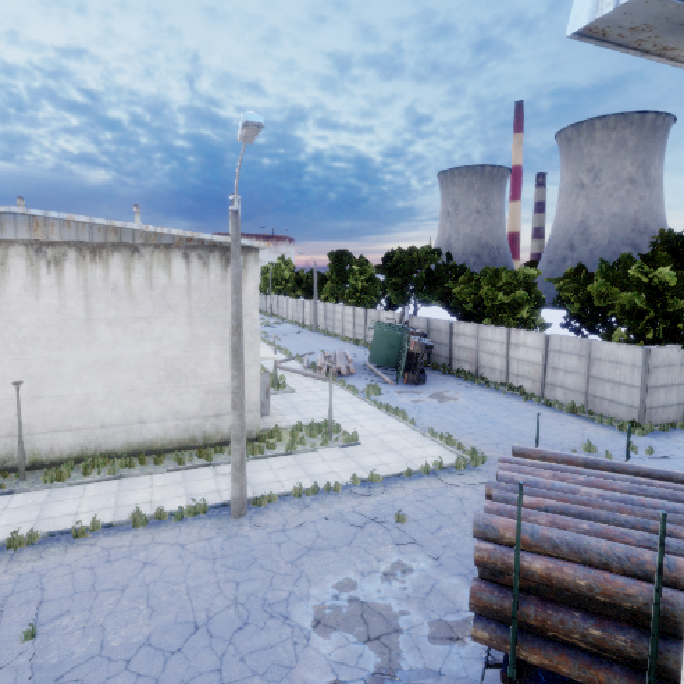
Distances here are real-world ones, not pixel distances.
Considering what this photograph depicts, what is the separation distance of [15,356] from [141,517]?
752 centimetres

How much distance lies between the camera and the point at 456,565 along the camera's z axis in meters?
11.0

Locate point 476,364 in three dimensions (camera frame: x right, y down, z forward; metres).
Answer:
(9.19, 1.49, 31.21)

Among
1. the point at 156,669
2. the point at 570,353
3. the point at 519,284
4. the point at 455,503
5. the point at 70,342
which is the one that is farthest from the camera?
the point at 519,284

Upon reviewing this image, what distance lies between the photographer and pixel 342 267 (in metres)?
57.7

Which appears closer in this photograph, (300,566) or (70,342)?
(300,566)

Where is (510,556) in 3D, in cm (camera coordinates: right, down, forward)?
(214, 272, 592)

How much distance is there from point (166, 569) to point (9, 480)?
8202 millimetres

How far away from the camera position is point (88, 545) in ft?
36.9

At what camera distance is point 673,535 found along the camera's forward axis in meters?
5.89

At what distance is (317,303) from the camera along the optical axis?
5956 centimetres

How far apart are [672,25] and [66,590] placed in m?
12.7

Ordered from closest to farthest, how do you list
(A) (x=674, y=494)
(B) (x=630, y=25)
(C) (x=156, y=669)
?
1. (B) (x=630, y=25)
2. (A) (x=674, y=494)
3. (C) (x=156, y=669)

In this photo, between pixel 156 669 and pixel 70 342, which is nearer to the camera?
pixel 156 669

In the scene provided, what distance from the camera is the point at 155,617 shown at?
29.5ft

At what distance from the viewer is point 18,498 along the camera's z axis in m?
13.5

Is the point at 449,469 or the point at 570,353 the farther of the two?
the point at 570,353

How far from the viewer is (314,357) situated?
38334 mm

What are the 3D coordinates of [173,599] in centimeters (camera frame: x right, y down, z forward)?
(-357, 539, 950)

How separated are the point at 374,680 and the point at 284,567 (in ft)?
11.4

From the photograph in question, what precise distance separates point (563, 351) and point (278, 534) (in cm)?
1943

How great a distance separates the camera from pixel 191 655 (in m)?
8.17

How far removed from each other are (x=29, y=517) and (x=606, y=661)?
13785 mm
